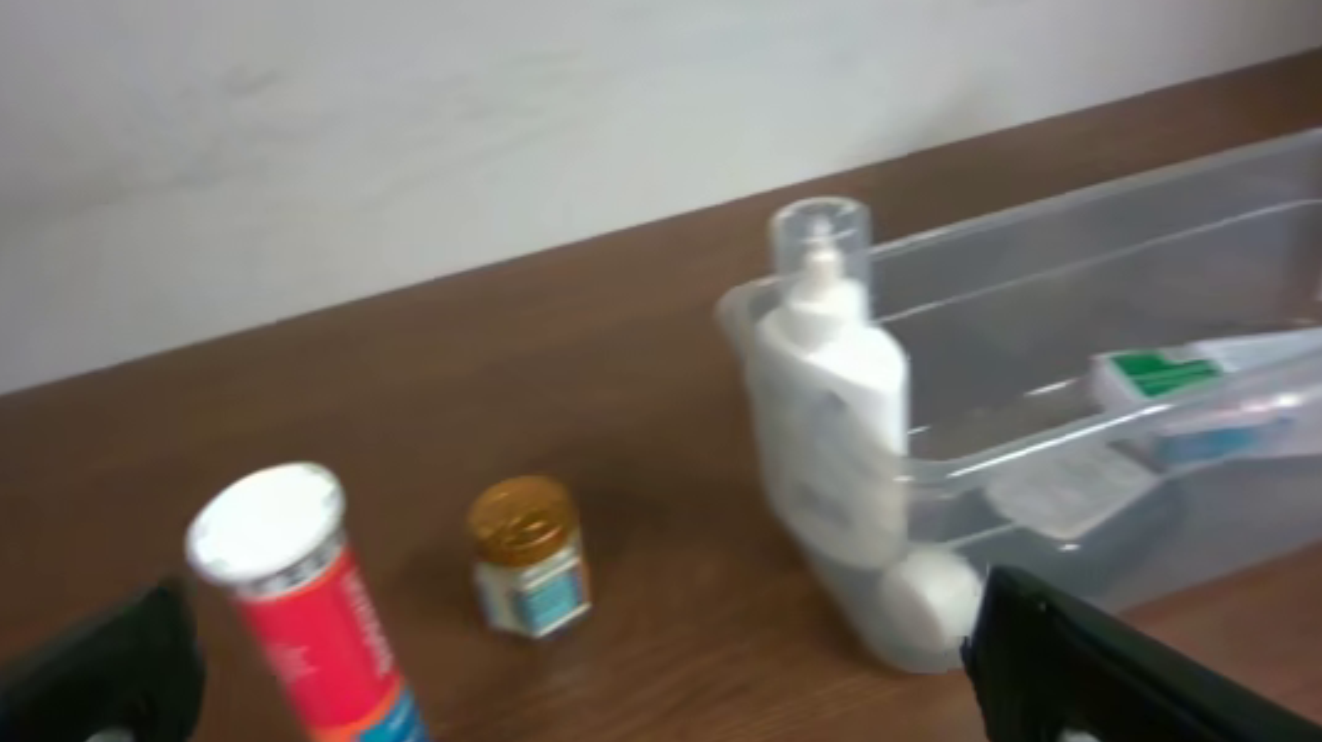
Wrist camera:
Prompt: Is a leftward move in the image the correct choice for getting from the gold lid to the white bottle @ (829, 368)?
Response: no

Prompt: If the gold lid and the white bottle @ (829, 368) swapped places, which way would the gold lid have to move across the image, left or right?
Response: right

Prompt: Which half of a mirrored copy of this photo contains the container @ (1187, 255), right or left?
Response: left

